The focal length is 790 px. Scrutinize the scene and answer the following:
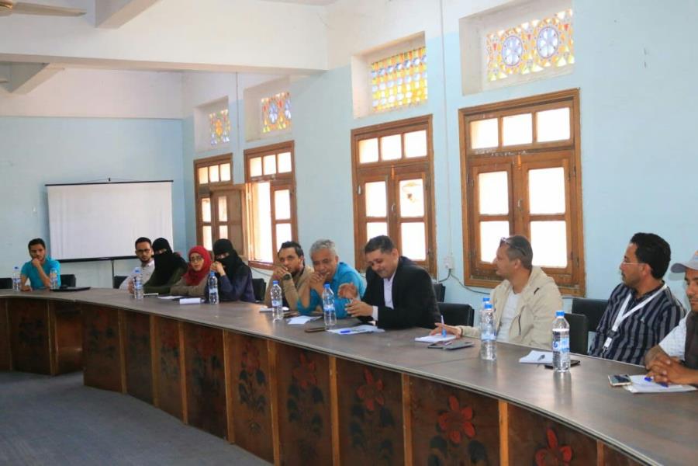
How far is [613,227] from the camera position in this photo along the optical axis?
207 inches

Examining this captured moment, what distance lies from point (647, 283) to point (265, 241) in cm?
682

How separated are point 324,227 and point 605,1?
396 cm

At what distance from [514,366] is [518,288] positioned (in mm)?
936

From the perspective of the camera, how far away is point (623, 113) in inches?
201

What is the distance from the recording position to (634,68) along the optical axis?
16.5 ft

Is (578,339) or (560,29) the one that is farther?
(560,29)

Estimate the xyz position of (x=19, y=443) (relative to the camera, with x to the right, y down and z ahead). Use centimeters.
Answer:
(-209, 133, 501)

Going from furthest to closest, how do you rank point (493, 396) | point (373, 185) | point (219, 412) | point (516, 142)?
point (373, 185), point (516, 142), point (219, 412), point (493, 396)

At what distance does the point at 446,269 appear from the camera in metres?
6.70

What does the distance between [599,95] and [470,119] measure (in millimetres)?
1291

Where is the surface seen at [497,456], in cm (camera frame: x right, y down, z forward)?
(54, 81, 285)

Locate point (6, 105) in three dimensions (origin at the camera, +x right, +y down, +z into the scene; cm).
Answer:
(-463, -172, 1067)

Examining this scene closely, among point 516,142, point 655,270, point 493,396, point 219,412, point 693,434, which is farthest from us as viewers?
point 516,142

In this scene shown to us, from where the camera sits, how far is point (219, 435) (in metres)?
4.94

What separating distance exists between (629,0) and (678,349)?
2836 mm

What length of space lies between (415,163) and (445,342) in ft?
11.2

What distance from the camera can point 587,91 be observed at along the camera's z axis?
535 cm

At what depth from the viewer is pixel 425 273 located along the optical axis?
434 cm

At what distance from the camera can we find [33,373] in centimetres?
735

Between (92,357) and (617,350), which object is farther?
(92,357)

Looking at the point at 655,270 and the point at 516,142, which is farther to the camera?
the point at 516,142

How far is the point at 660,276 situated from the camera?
3520 mm
